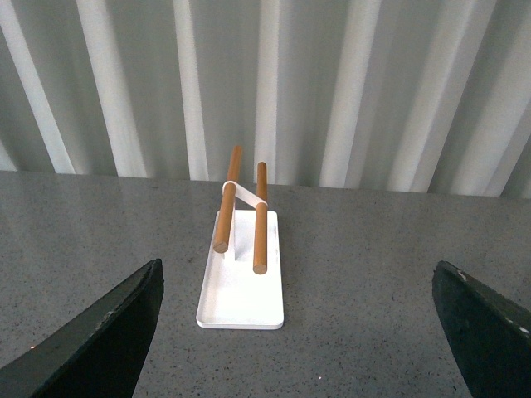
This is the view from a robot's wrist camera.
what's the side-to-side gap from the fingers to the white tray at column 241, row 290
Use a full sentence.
The left/right displacement of the white tray at column 241, row 290 relative to the tool tip is 40 millimeters left.
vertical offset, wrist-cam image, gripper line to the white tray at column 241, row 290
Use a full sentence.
In the wrist camera image, the vertical offset of the white tray at column 241, row 290 from the gripper's pointing line is 254 millimeters down.
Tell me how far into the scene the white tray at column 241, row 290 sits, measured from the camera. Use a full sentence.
From where the picture was taken, the white tray at column 241, row 290 is about 445 millimeters away.
